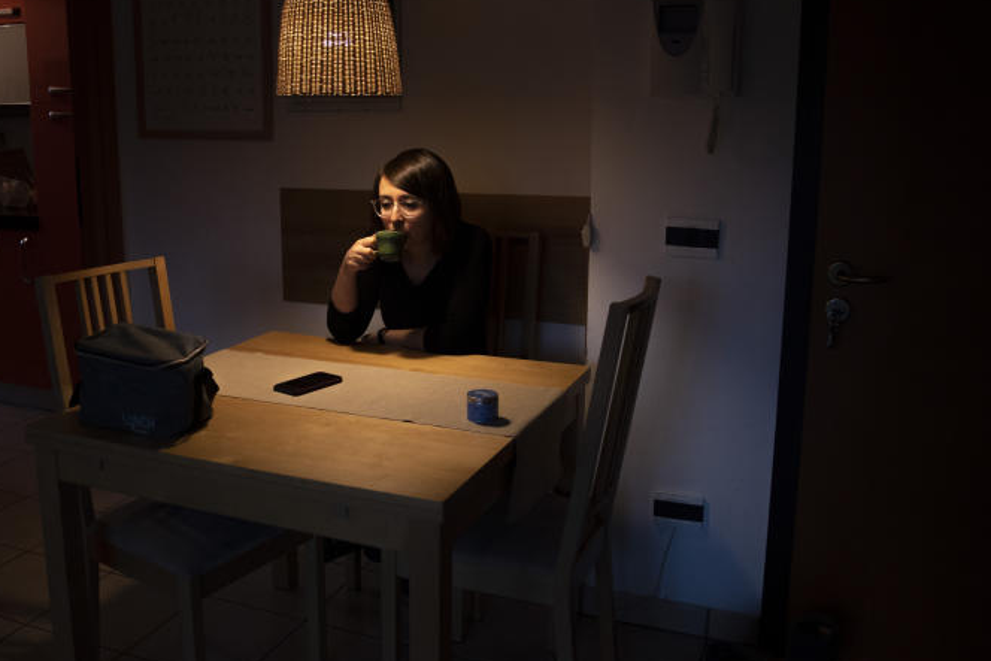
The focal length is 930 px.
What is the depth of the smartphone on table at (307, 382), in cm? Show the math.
Opposite edges: (277, 393), (339, 375)
Actual size ≈ 14.1 cm
Apparent size = sqrt((339 - 277)^2 + (393 - 375)^2) = 65 px
Distance = focal length * actual size / apparent size = 930 * 14.1 / 65 = 201.7 cm
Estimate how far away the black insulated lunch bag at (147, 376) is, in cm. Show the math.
Opposite edges: (75, 387), (218, 387)
Actual size ≈ 26.1 cm
Apparent size = 218 - 75 = 143 px
Distance = focal length * actual size / apparent size = 930 * 26.1 / 143 = 169.7 cm
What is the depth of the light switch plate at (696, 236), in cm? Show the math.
Opposite edges: (663, 236), (722, 239)
Actual size ≈ 14.2 cm
Apparent size = sqrt((722 - 663)^2 + (239 - 236)^2) = 59 px
Distance = focal length * actual size / apparent size = 930 * 14.2 / 59 = 223.8 cm
